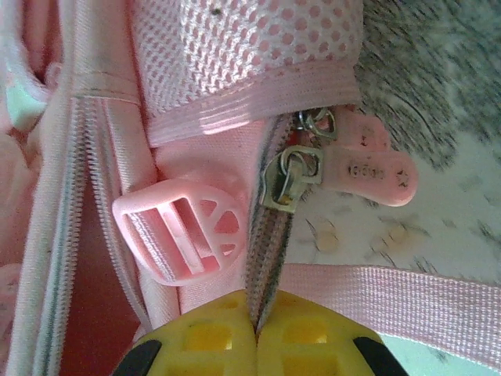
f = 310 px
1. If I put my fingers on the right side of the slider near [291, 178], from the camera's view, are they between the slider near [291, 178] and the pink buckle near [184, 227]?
No.
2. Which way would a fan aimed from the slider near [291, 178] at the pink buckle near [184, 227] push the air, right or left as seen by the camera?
Left.
